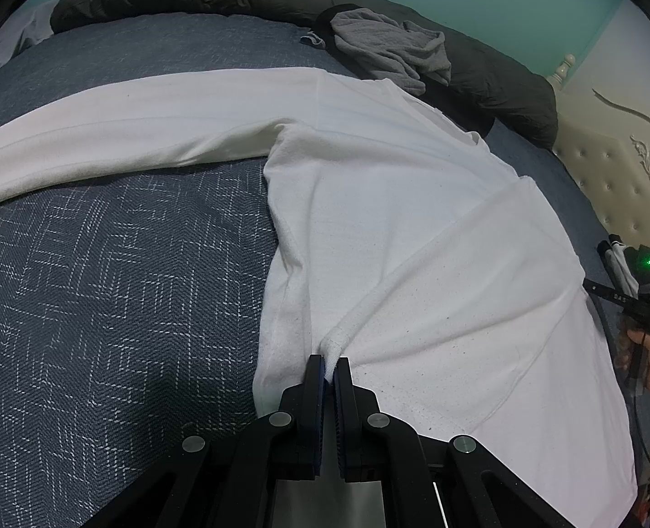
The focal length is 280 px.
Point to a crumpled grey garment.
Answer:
(394, 48)

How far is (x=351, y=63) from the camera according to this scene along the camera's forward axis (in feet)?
1.28

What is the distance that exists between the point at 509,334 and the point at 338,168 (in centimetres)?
16.4

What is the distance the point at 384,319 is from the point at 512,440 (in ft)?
0.42

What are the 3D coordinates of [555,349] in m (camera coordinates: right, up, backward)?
(0.215, -0.073, -0.186)

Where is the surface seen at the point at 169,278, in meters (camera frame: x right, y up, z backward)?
(-0.064, -0.005, -0.104)

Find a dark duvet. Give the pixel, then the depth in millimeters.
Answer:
(499, 85), 682 millimeters

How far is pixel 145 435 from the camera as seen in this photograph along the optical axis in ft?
0.23

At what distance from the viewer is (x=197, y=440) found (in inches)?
2.45

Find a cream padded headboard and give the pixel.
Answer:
[621,171]

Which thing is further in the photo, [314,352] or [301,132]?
[301,132]

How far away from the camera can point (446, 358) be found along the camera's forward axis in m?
0.13

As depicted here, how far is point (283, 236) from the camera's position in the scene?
0.429ft

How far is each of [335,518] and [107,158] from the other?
0.20m

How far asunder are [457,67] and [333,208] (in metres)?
0.88

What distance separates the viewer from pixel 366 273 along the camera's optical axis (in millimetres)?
144

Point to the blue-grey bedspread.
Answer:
(98, 276)

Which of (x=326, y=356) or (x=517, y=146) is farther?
(x=517, y=146)

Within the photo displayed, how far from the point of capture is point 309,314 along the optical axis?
0.390 feet

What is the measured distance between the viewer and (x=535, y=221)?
0.955 feet

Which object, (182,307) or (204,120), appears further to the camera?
(204,120)
